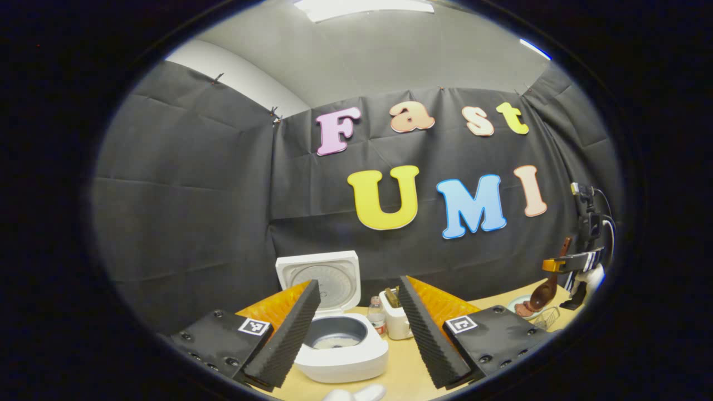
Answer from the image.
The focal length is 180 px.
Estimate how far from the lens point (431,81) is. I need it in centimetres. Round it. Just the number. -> 181
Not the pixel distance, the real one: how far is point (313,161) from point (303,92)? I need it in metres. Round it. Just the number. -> 2.15
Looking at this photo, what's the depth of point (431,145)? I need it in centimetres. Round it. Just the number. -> 83
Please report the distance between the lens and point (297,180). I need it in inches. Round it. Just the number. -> 40
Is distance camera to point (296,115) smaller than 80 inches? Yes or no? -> Yes.
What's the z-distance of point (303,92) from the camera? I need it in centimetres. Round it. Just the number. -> 220
